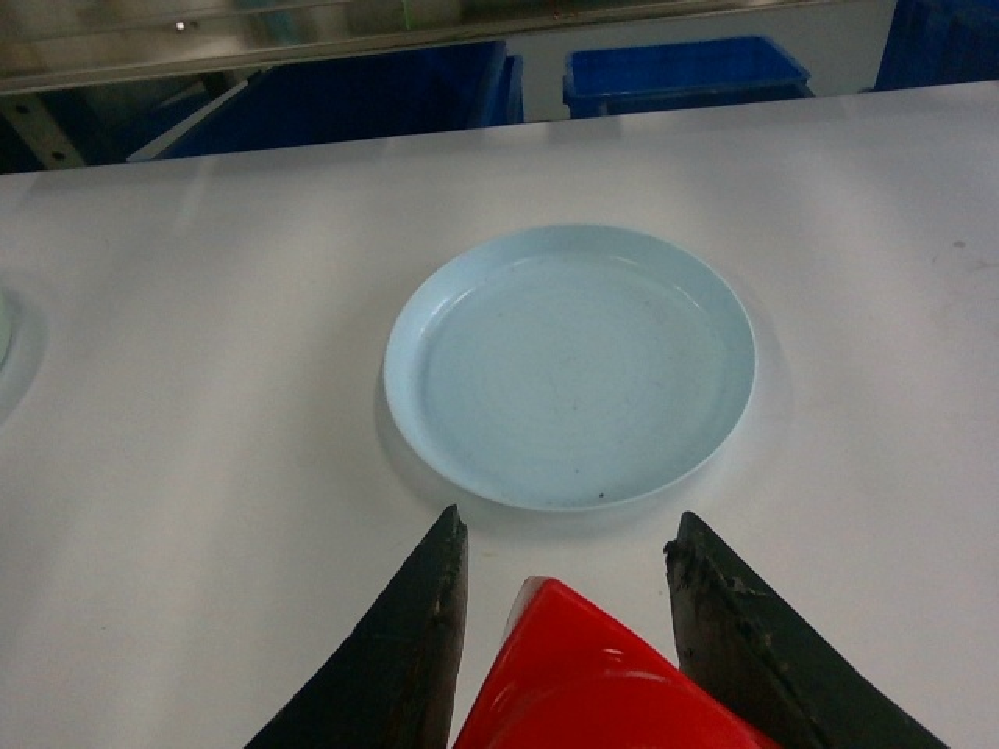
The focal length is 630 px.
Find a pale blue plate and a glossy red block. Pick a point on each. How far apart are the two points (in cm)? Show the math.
Pale blue plate: pixel (572, 365), depth: about 33.3 cm
Glossy red block: pixel (587, 685), depth: about 6.6 cm
Difference in the image plane: about 5.0 cm
Depth difference = 33.3 - 6.6 = 26.7 cm
Distance = sqrt(difference in the image plane^2 + depth difference^2) = sqrt(5.0^2 + 26.7^2) = 27.2 cm
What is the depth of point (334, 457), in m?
0.318
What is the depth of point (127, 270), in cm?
43.4
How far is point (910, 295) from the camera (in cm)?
34.4
